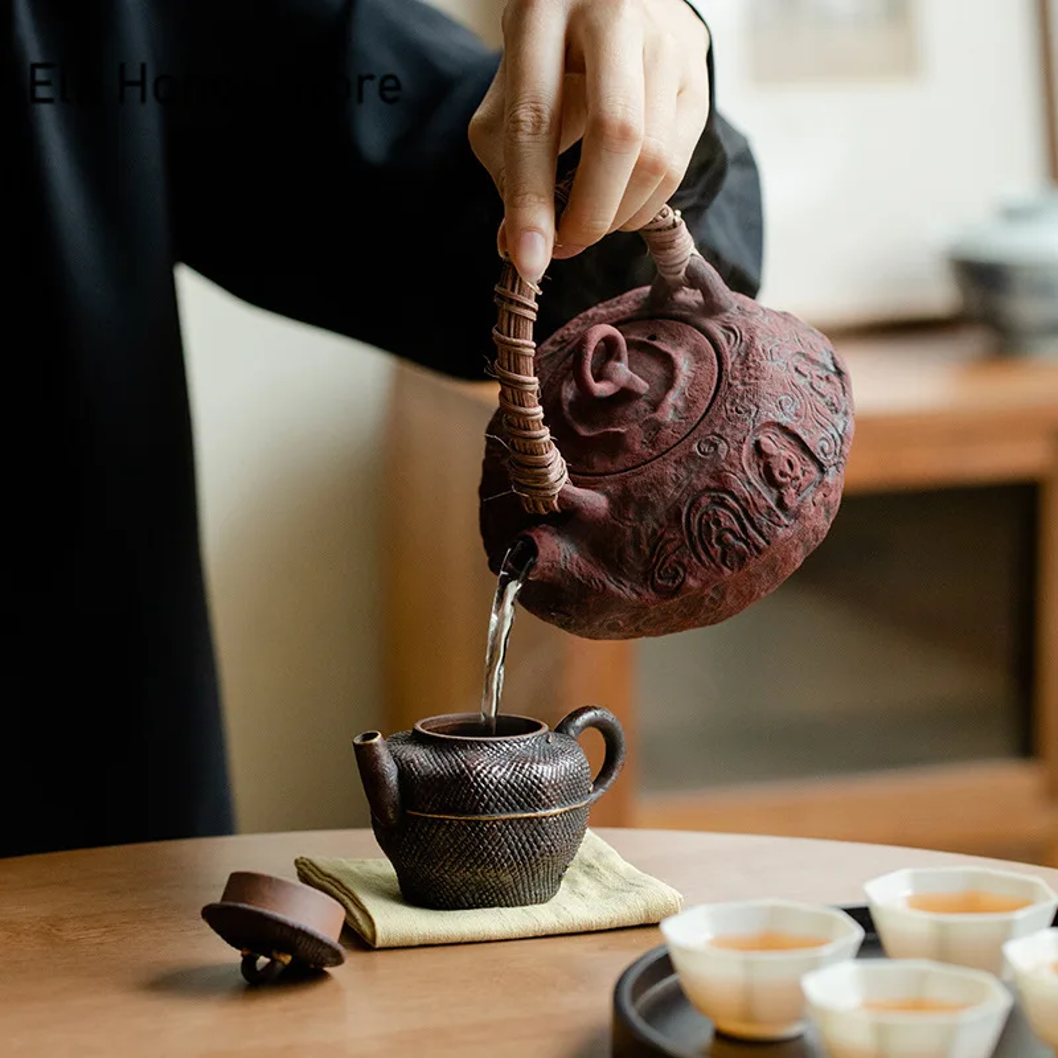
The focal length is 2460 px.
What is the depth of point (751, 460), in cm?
92.8
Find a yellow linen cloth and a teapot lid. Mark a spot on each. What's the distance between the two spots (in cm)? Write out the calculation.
Yellow linen cloth: pixel (564, 913), depth: about 93.0 cm
Teapot lid: pixel (627, 381), depth: about 93.6 cm
Difference in the image plane: about 20.2 cm
Depth difference = 93.6 - 93.0 = 0.6 cm
Total distance = sqrt(difference in the image plane^2 + depth difference^2) = sqrt(20.2^2 + 0.6^2) = 20.2 cm
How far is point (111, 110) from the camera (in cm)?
122.3
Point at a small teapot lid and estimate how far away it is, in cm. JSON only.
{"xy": [277, 925], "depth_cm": 86.1}
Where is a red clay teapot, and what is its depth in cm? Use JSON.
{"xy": [663, 448], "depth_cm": 92.9}
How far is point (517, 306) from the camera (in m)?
0.884
